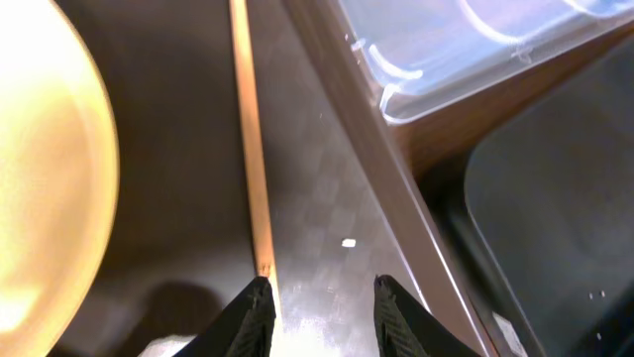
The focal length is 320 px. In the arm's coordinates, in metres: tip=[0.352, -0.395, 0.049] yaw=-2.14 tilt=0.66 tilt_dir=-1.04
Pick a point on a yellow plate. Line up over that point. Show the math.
Yellow plate: at (57, 137)
Spot straight below the gripper: (280, 268)
Error right in the picture ≈ -0.084 m
Error up in the picture ≈ 0.050 m
Picture right, in the arm's axes = (cos(yaw), sin(yaw)) = (cos(-2.14), sin(-2.14)) = (-0.539, -0.842)
Picture up, in the arm's axes = (-sin(yaw), cos(yaw)) = (0.842, -0.539)
Move = error right × picture right + error up × picture up = -0.084 × (-0.539, -0.842) + 0.050 × (0.842, -0.539) = (0.087, 0.044) m
Goal = tip + move = (0.352, -0.395) + (0.087, 0.044) = (0.439, -0.351) m
Distance to move = √(0.087² + 0.044²) = 0.097 m
Lined up to begin with (within 0.02 m)? 0.097 ≥ 0.02, so no
